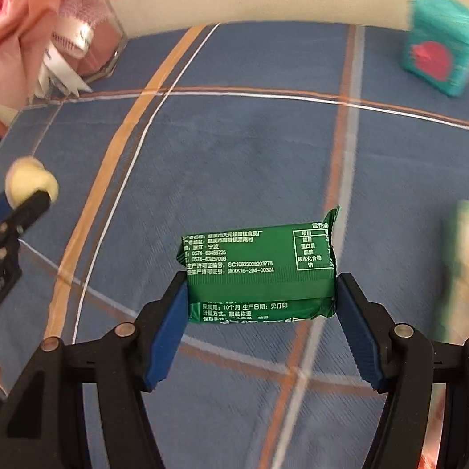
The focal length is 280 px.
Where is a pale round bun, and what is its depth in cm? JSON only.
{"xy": [27, 176], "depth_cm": 15.7}
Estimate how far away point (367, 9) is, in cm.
29.2
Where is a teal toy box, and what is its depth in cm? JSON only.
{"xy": [447, 39], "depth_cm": 17.4}
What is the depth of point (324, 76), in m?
0.252
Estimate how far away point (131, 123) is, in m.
0.275
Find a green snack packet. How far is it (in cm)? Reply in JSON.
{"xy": [277, 272], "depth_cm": 11.1}
